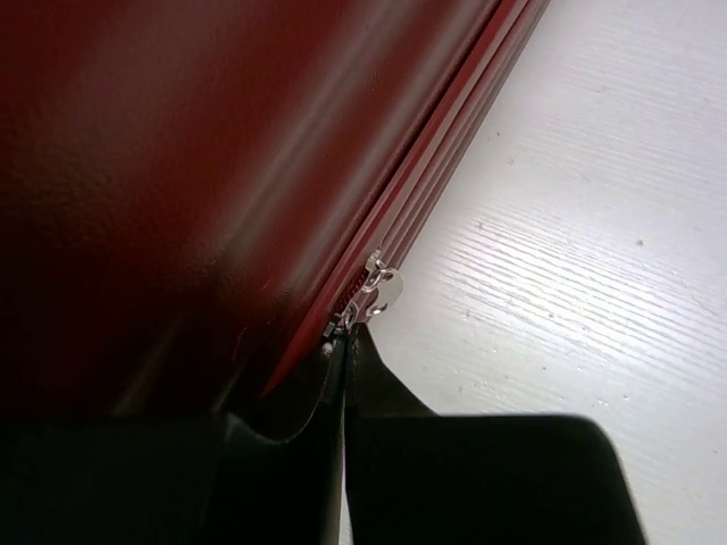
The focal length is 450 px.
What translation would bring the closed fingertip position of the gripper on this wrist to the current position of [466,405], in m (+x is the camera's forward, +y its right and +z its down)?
(0.089, 0.059, 0.050)

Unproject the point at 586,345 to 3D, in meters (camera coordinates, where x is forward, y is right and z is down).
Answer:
(0.236, 0.117, 0.037)

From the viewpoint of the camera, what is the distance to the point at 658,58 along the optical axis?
264 millimetres

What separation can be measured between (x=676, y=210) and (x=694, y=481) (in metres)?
0.139

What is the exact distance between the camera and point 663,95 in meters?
0.259

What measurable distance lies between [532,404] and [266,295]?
6.84 inches

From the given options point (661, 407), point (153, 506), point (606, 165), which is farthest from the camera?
point (606, 165)

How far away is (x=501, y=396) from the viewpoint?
23.6 centimetres

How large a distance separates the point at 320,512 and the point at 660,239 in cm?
24.9

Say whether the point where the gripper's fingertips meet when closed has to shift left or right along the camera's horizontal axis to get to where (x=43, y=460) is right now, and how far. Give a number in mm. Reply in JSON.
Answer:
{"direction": "left", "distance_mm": 18}

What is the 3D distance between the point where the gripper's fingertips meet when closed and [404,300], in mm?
109

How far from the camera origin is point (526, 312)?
0.799 ft

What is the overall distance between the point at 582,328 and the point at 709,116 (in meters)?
0.144

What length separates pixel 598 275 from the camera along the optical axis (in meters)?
0.243

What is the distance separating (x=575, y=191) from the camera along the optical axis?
0.834ft

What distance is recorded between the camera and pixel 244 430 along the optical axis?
0.126 ft

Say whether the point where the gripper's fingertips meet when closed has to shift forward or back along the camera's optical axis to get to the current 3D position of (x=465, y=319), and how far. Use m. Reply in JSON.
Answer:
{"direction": "forward", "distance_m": 0.098}

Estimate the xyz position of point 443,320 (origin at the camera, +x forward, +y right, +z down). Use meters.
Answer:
(0.249, 0.043, 0.025)

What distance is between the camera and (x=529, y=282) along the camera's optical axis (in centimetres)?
24.7

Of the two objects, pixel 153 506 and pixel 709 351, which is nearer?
pixel 153 506

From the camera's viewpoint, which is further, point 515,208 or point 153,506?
point 515,208

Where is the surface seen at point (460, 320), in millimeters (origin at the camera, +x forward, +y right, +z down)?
(248, 52, 25)

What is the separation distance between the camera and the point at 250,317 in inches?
4.52

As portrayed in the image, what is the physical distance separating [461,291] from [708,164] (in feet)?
0.506

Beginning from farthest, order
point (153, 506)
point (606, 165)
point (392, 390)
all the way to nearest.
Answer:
point (606, 165)
point (392, 390)
point (153, 506)

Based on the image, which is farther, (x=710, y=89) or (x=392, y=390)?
(x=710, y=89)

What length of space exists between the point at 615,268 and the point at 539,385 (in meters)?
0.076
